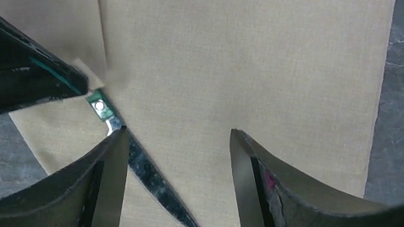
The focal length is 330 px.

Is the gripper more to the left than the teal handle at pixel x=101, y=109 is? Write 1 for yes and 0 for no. 0
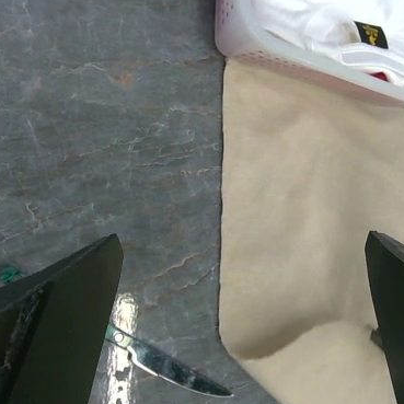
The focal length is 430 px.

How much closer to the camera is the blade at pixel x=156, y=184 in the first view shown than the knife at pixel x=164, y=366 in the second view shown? 11.1cm
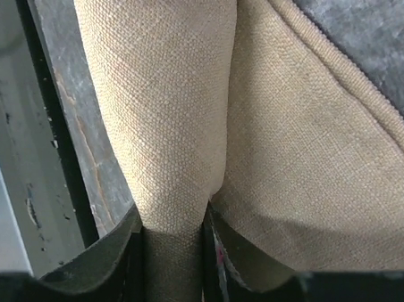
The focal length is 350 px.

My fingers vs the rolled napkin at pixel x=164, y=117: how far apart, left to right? Left: 0.3cm
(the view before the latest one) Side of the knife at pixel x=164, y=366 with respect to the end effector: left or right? Left
